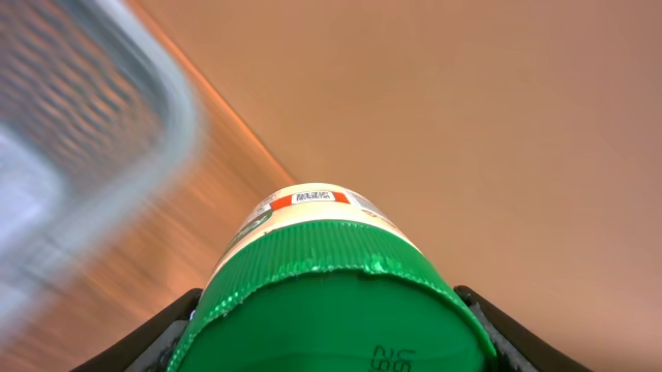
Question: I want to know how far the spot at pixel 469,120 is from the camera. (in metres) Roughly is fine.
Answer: Looks like 0.50 metres.

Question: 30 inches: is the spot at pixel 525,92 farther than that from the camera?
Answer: No

